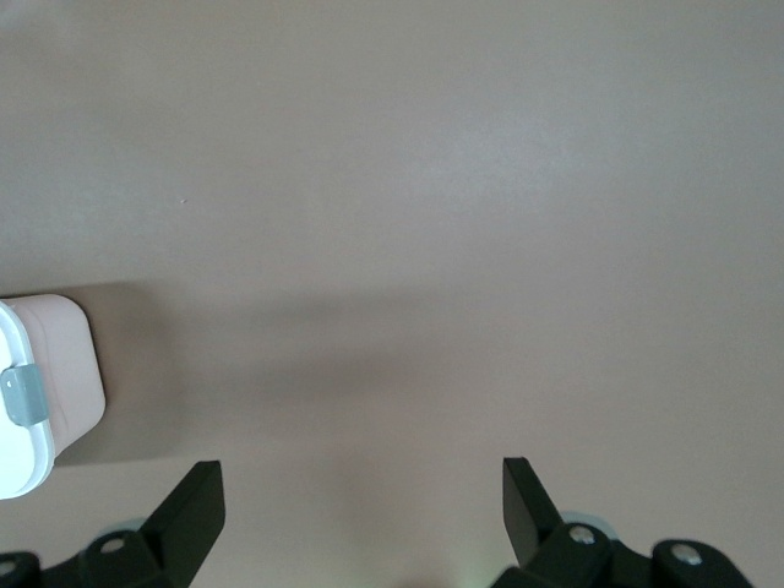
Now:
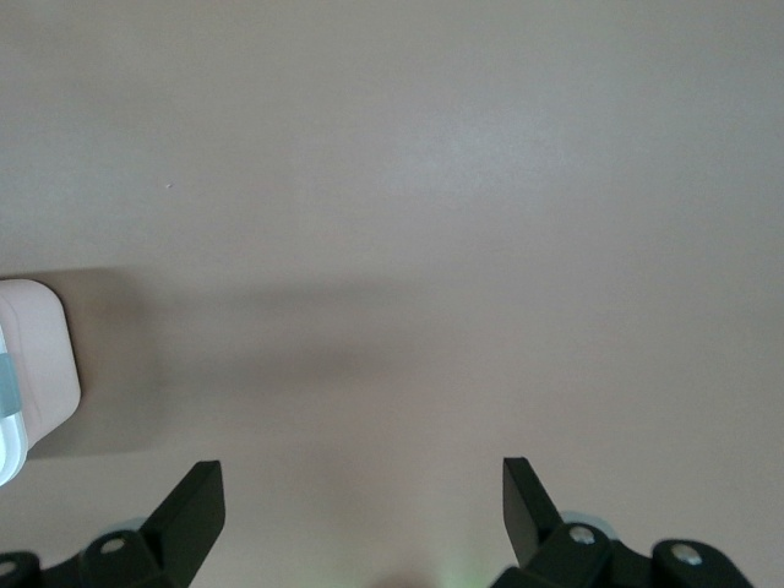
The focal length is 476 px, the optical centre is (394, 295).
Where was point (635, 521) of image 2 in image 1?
[656, 525]
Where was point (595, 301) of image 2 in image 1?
[606, 301]
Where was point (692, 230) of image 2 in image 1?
[703, 226]
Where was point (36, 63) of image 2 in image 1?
[60, 91]
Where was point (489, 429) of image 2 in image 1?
[502, 432]
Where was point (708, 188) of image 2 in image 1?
[718, 182]
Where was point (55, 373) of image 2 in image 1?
[81, 383]
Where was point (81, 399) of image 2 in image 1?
[106, 408]
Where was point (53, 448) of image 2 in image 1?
[81, 456]
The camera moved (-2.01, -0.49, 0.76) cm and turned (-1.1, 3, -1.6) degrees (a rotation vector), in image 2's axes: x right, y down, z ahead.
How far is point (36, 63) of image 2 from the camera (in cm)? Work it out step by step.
In image 1: (60, 91)
Lens distortion: small
Corrected for the turn = (60, 91) rotated by (1.1, -3, 1.6) degrees = (24, 62)
Parallax in x = 24 - 36 = -12 px
Pixels from centre = 24 - 394 = -370 px
Depth = (focal length * move right - pixels from centre * move ahead) / parallax = (476 * (-2.01) - (-370) * 0.76) / (-12) = (-956.76 - (-281.2)) / (-12) = -675.56 / (-12) = 56.3 cm
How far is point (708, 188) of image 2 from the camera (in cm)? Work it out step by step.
In image 1: (718, 182)
Lens distortion: small
Corrected for the turn = (718, 182) rotated by (1.1, -3, 1.6) degrees = (687, 185)
Parallax in x = 687 - 708 = -21 px
Pixels from centre = 687 - 394 = 293 px
Depth = (focal length * move right - pixels from centre * move ahead) / parallax = (476 * (-2.01) - 293 * 0.76) / (-21) = (-956.76 - 222.68) / (-21) = -1179.44 / (-21) = 56.2 cm
